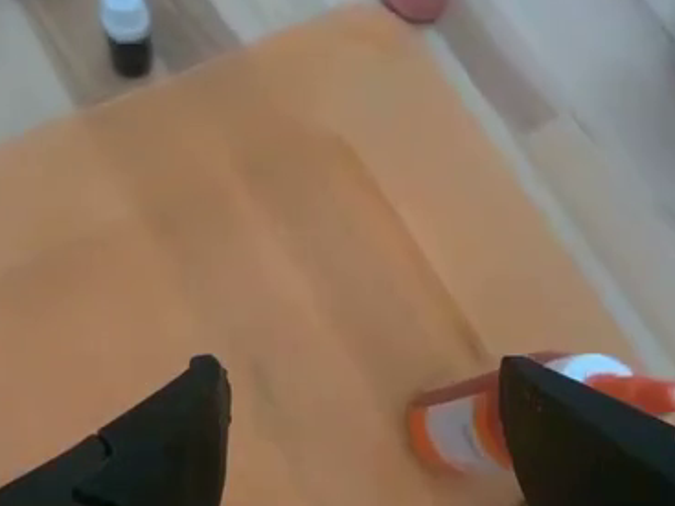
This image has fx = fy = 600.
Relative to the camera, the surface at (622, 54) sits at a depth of 33cm.
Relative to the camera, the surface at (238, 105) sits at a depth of 27cm.
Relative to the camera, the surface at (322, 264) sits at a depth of 25cm.
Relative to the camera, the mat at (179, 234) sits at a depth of 24cm.
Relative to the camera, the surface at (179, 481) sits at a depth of 7cm.
